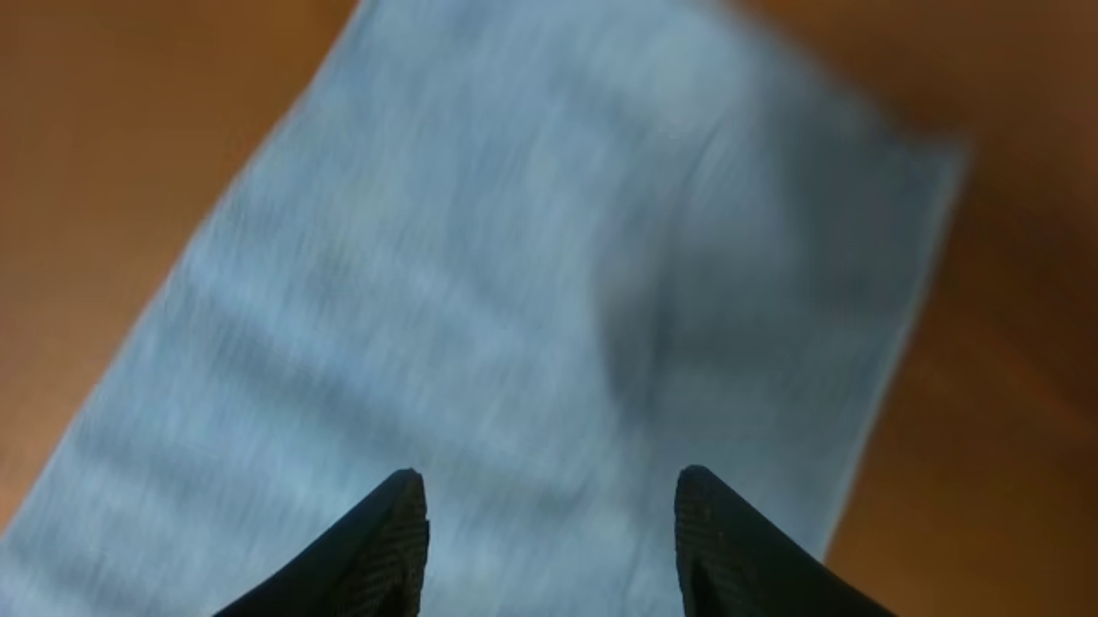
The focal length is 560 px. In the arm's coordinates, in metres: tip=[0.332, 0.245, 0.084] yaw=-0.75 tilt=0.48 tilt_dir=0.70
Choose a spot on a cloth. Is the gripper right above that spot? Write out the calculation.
Cloth: pixel (542, 285)
Spot straight below the gripper: (528, 422)
Offset right in the image: about 0.004 m
Offset up in the image: about 0.047 m
Image right, in the arm's axes = (cos(yaw), sin(yaw)) = (cos(-0.75), sin(-0.75)) = (0.732, -0.682)
Image up, in the arm's axes = (-sin(yaw), cos(yaw)) = (0.682, 0.732)
Move = offset right * image right + offset up * image up = 0.004 * (0.732, -0.682) + 0.047 * (0.682, 0.732) = (0.035, 0.032) m
Goal = tip + move = (0.332, 0.245) + (0.035, 0.032) = (0.367, 0.277) m
Length of the move = sqrt(0.035^2 + 0.032^2) = 0.047 m
Lined up (within 0.02 m)? 0.047 >= 0.02, so no
